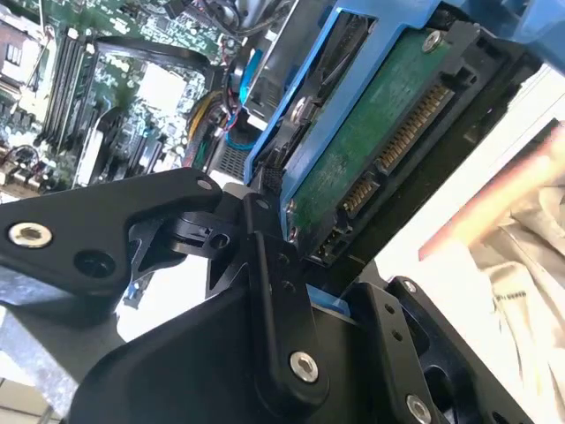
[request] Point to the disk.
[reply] (375, 132)
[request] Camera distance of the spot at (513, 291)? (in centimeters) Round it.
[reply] About 59cm from the camera.
